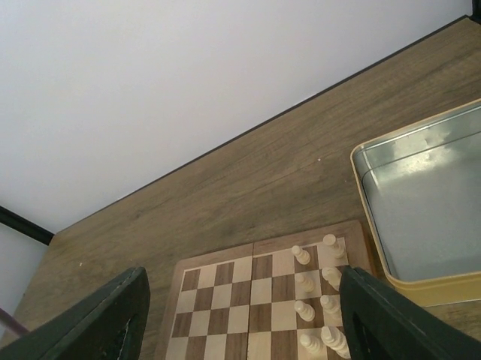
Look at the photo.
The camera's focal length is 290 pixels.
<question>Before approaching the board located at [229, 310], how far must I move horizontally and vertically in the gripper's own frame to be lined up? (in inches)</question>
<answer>Left: 0.6 inches, down: 9.0 inches.</answer>
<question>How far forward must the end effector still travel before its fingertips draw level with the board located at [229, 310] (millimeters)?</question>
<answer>186 millimeters.</answer>
